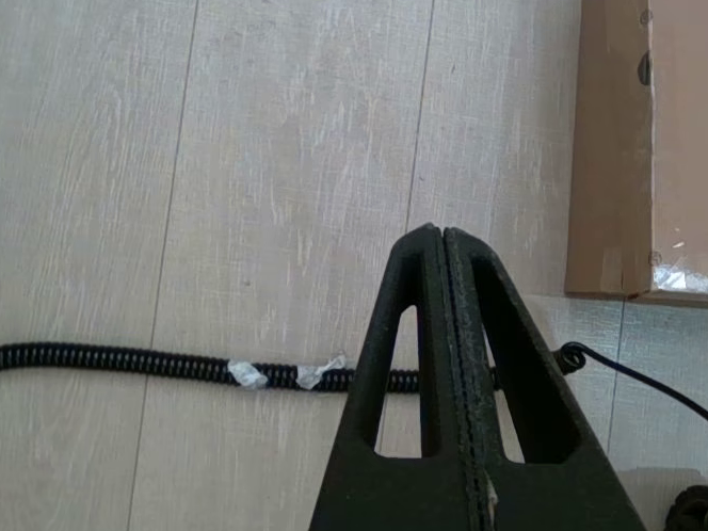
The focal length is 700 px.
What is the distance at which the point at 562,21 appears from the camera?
62.7 centimetres

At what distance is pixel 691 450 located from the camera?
614mm

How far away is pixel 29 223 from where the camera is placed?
610 mm

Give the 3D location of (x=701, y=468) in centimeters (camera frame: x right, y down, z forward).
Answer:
(31.5, 18.4, 61.3)

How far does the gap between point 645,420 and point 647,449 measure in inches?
1.02

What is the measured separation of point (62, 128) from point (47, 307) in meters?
0.15

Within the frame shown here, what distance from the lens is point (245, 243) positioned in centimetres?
61.4

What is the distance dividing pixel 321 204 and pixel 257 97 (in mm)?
109

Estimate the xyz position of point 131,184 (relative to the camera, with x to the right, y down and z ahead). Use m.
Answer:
(-0.192, -0.070, 0.614)

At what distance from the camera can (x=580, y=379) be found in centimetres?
61.3

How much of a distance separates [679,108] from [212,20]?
39.3 cm

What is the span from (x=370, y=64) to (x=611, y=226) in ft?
0.83

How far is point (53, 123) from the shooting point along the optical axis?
614 millimetres

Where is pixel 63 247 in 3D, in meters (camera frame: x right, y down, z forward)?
(-0.250, -0.015, 0.610)

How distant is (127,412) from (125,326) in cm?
7.4

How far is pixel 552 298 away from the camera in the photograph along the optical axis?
618mm

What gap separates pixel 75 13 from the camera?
618mm

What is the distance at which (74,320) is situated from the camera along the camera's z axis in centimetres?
60.7
